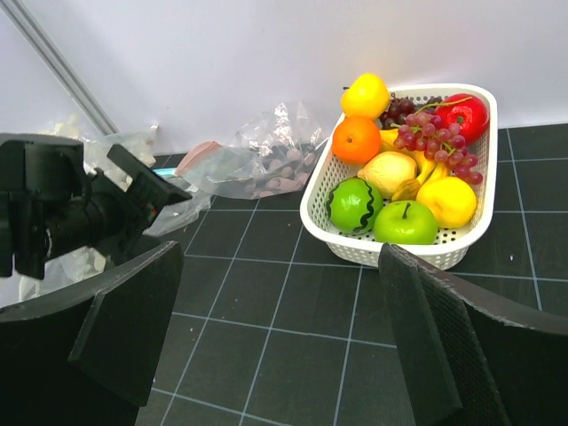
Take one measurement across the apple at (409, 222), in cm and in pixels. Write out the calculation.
Actual span ≈ 7.4 cm
Edge pixels: (374, 222), (436, 222)
Span in pixels = 436 − 374 = 62 px
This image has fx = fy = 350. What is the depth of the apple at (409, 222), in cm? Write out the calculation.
Distance from the camera = focal length × actual span ÷ span in pixels = 350 × 7.4 ÷ 62 = 41.8 cm
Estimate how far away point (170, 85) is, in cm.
75.3
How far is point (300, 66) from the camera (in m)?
0.638
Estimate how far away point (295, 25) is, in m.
0.585
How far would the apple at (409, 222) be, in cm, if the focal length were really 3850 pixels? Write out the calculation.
Distance from the camera = focal length × actual span ÷ span in pixels = 3850 × 7.4 ÷ 62 = 459.5 cm
